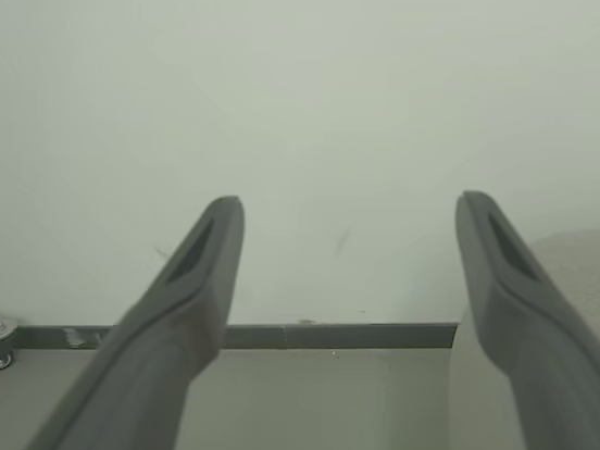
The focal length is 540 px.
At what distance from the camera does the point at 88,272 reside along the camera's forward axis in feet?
2.84

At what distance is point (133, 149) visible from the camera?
2.410ft

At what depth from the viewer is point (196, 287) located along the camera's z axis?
0.09 m

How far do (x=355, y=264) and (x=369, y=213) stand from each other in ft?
0.29

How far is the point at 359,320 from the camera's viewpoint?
0.83 metres

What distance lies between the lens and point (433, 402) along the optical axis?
74.8 centimetres

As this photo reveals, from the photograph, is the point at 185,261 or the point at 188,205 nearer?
the point at 185,261

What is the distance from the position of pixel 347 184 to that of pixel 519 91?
9.37 inches

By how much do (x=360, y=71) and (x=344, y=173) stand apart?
0.14 meters

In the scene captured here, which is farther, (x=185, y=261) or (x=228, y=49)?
(x=228, y=49)

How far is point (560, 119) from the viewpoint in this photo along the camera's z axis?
0.61m

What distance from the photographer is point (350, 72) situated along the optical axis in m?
0.63

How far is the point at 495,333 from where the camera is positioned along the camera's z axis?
8.6cm

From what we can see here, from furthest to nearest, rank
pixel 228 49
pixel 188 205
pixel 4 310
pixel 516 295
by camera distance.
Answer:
pixel 4 310
pixel 188 205
pixel 228 49
pixel 516 295

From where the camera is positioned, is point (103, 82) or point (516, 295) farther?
point (103, 82)

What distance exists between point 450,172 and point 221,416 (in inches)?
18.27

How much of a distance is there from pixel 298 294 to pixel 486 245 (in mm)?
738

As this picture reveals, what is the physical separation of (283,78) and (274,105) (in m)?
0.04

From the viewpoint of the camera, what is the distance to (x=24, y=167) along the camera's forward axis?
0.78 m

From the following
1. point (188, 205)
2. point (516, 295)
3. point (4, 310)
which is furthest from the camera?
point (4, 310)

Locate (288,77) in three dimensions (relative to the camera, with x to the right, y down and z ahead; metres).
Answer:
(-0.014, -0.178, 0.645)

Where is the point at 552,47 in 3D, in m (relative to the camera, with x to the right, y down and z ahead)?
(0.277, -0.195, 0.572)

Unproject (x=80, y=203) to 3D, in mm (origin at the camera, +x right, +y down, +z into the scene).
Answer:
(-319, -31, 797)
